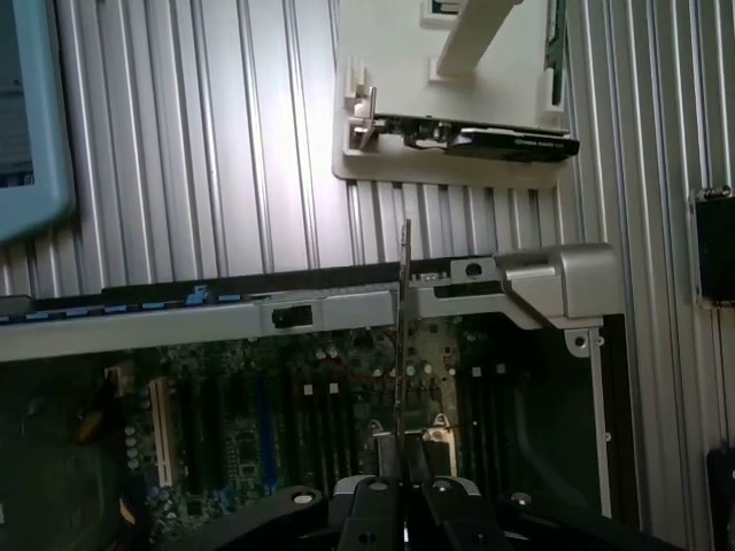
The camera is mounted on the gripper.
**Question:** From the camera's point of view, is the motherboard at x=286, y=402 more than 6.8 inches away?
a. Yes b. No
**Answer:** a

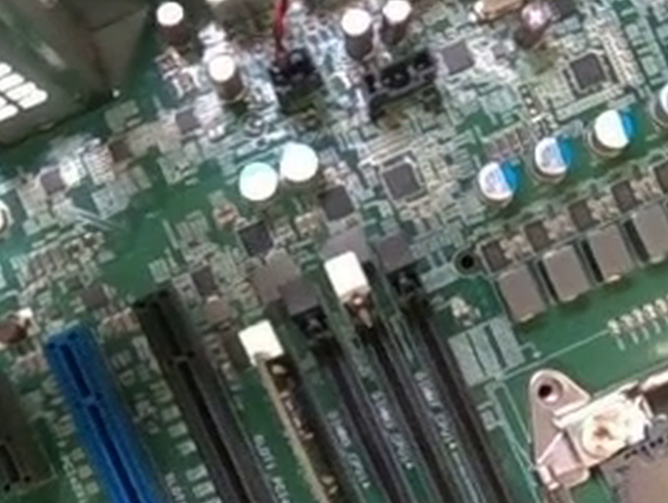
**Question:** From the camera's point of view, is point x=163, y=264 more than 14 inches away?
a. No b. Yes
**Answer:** a

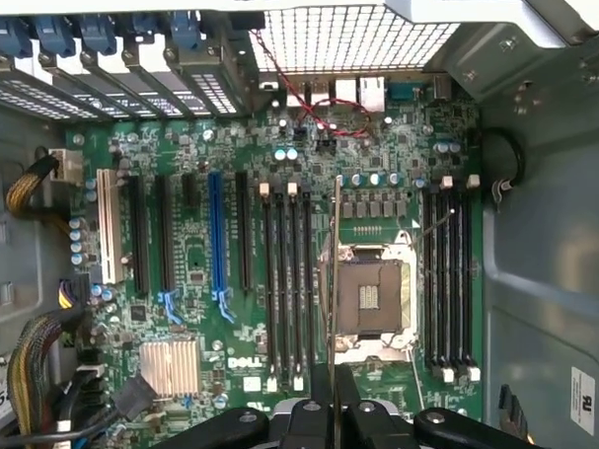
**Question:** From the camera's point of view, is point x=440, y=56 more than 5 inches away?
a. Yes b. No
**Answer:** a

